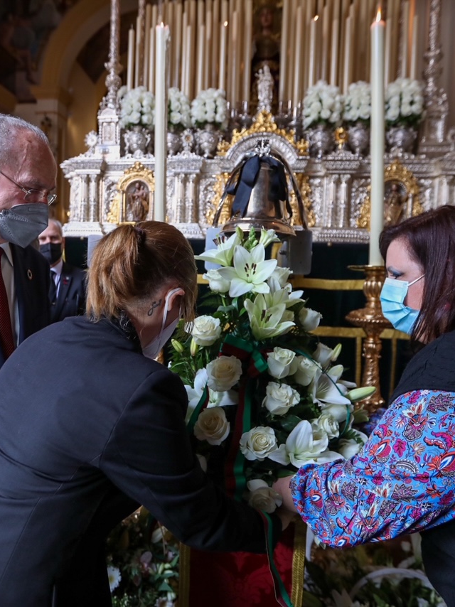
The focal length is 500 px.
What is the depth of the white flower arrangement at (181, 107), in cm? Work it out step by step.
Endpoints: (178, 88), (179, 127)
Real size ~ 34.7 cm
Size in pixels = sqrt((179 - 178)**2 + (127 - 88)**2) = 39 px
Depth = focal length * real size / size in pixels = 500 * 34.7 / 39 = 444.9 cm
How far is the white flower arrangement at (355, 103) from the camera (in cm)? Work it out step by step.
Endpoints: (356, 81), (356, 121)
Real size ~ 35.0 cm
Size in pixels = 121 - 81 = 40 px
Depth = focal length * real size / size in pixels = 500 * 35.0 / 40 = 437.5 cm
